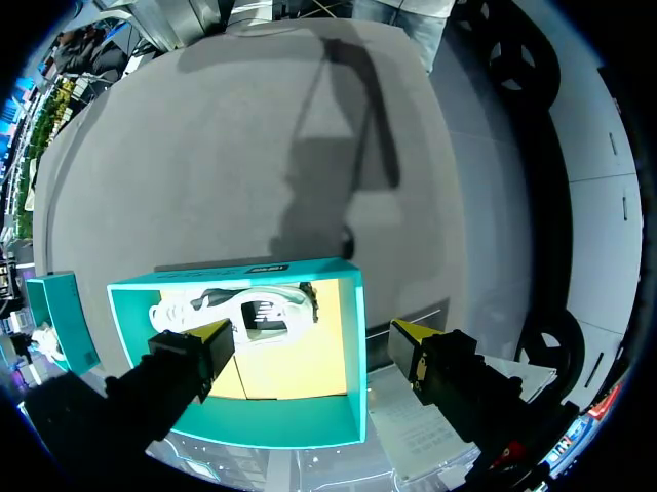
Given point x=411, y=299 and point x=358, y=426, return the one farther from the camera.
A. point x=411, y=299 B. point x=358, y=426
-> A
Relative to the camera, is point x=241, y=378 nearer than point x=242, y=423?
A. Yes B. No
-> B
I want to know how far point x=287, y=415 is from the camera.
A. 316 mm B. 168 mm
-> A
If I'm looking through this camera, how far away is point x=273, y=206?
A. 617 mm B. 353 mm
-> B
